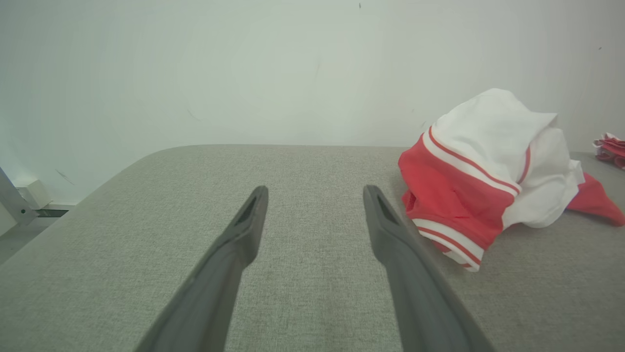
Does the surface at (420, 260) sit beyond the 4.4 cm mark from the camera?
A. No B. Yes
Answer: B. Yes
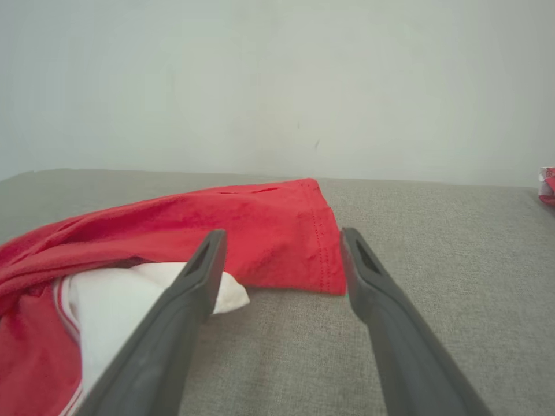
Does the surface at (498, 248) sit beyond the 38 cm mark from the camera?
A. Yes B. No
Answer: B. No
